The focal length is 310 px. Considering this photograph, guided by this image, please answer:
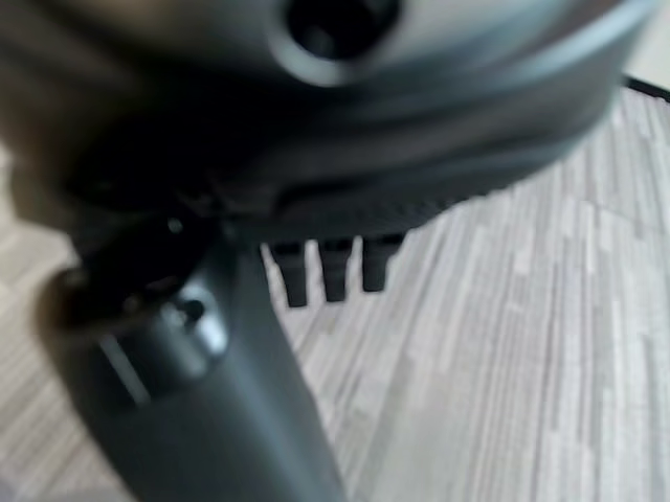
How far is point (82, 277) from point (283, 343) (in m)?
0.046

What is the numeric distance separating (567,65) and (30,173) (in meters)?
0.086

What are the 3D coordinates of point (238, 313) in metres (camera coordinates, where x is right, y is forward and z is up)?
(-0.019, 0.063, -0.010)

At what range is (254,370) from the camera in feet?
0.218

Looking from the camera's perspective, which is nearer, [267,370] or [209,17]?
[209,17]

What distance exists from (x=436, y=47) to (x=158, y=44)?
0.038 meters

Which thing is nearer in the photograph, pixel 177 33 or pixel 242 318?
pixel 177 33

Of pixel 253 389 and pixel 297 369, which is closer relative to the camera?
pixel 253 389

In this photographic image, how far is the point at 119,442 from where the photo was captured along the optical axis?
5.1 centimetres

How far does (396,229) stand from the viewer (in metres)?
0.079

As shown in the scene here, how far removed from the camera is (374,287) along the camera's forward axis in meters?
0.157

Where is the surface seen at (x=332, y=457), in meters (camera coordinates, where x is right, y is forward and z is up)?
(-0.001, 0.103, -0.064)

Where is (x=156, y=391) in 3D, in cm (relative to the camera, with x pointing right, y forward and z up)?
(-2.9, 5.1, -2.1)

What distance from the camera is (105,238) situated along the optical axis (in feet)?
0.175

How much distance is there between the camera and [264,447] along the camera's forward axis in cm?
7.0

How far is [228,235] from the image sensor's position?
66 mm

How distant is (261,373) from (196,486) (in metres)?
0.025

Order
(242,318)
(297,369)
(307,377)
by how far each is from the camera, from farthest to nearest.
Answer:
(307,377) → (297,369) → (242,318)

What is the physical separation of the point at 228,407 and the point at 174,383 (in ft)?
0.045

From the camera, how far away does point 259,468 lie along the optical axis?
0.071 metres

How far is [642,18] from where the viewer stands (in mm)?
59

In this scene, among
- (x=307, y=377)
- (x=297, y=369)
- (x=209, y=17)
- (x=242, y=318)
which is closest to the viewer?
(x=209, y=17)
